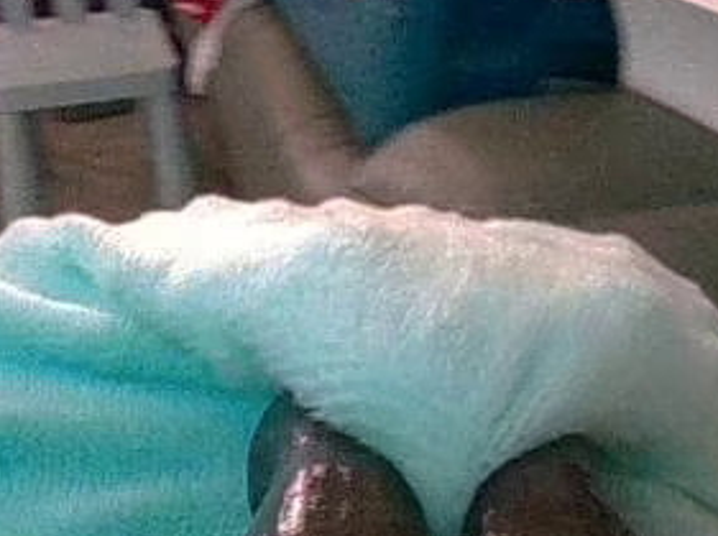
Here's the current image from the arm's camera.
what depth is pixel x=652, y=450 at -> 0.092 metres
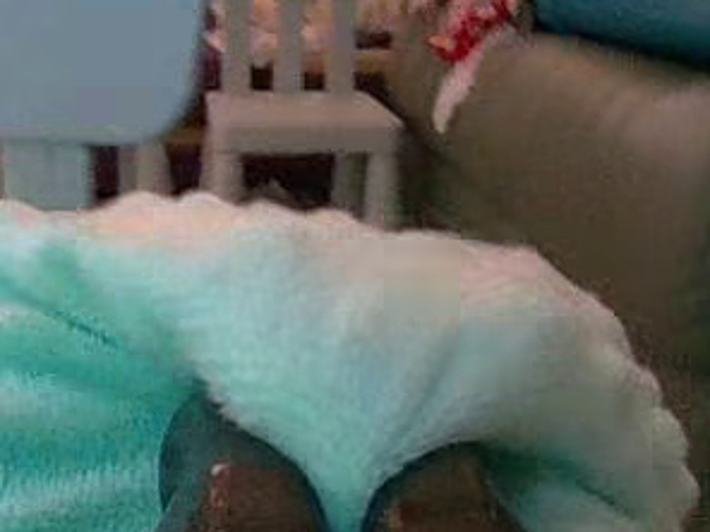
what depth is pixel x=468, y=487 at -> 0.074 metres
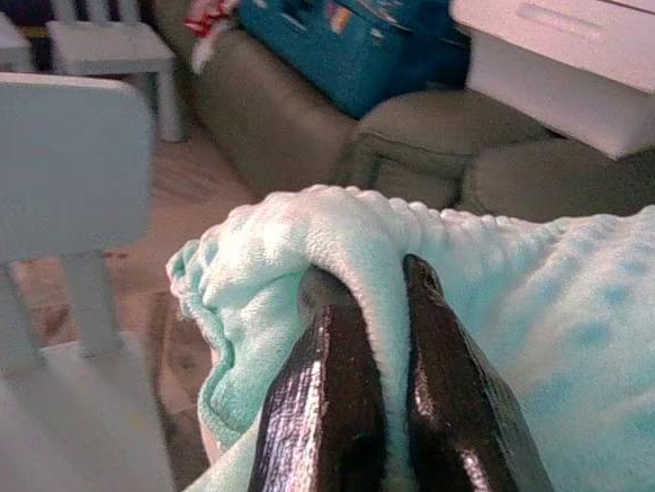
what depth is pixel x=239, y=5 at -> 1.207 metres
